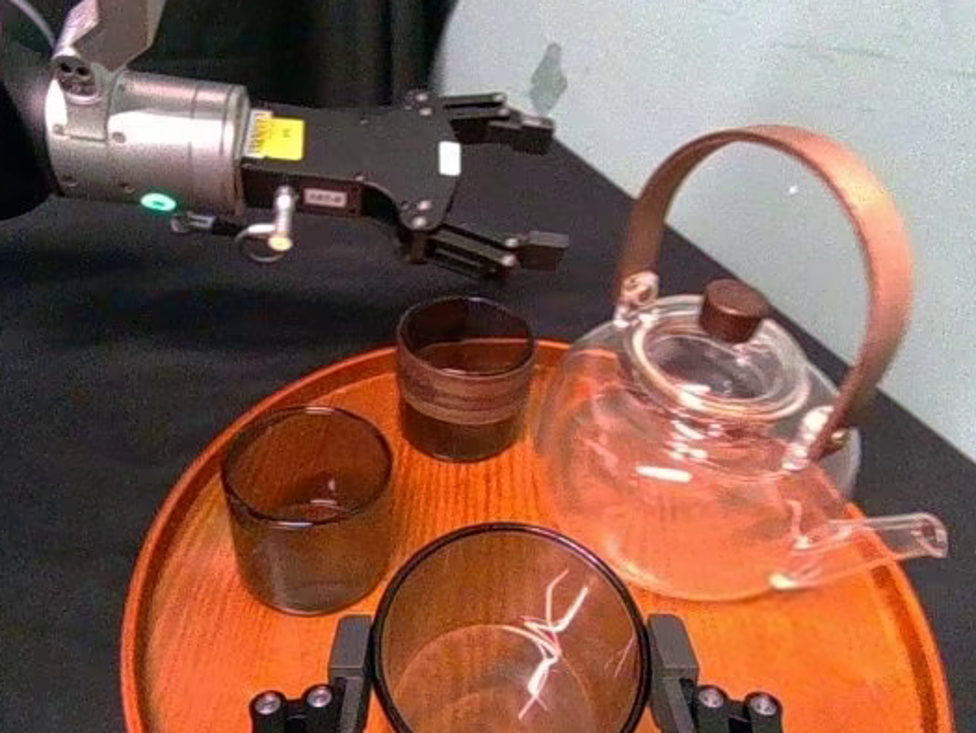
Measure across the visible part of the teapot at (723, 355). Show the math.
Physical size ≈ 18.3 cm
Opposite edges: (696, 141), (753, 593)
Size in the image = √((753 − 696)² + (593 − 141)²) = 456 px
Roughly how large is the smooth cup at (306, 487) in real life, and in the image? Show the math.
Physical size ≈ 8.4 cm
Opposite edges: (306, 408), (306, 613)
Size in the image = 613 − 408 = 205 px
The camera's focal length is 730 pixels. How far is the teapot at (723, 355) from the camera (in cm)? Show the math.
Depth = focal length × physical size / size in the image = 730 × 18.3 / 456 = 29.3 cm
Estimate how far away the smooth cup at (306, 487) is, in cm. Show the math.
Depth = focal length × physical size / size in the image = 730 × 8.4 / 205 = 29.9 cm
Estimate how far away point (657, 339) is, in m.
0.312
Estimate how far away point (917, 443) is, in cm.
43.0
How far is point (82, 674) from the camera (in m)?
0.275
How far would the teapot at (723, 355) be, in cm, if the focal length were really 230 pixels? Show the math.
Depth = focal length × physical size / size in the image = 230 × 18.3 / 456 = 9.2 cm
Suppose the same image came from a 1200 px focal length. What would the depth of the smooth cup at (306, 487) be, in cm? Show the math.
Depth = focal length × physical size / size in the image = 1200 × 8.4 / 205 = 49.2 cm
